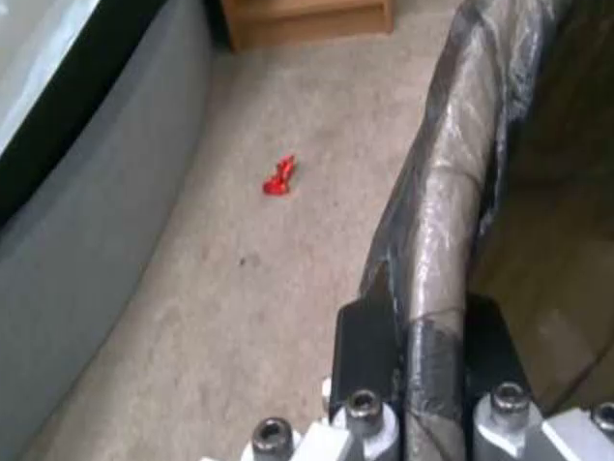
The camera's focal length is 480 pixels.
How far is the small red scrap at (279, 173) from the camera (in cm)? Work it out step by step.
True span: about 6.3 cm
Opposite edges: (274, 194), (284, 157)
Span in pixels = sqrt((284 - 274)^2 + (194 - 157)^2) = 38 px
Distance = focal length * true span / span in pixels = 480 * 6.3 / 38 = 79.6 cm
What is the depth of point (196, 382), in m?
0.615
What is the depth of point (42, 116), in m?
0.542
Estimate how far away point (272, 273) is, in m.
0.709
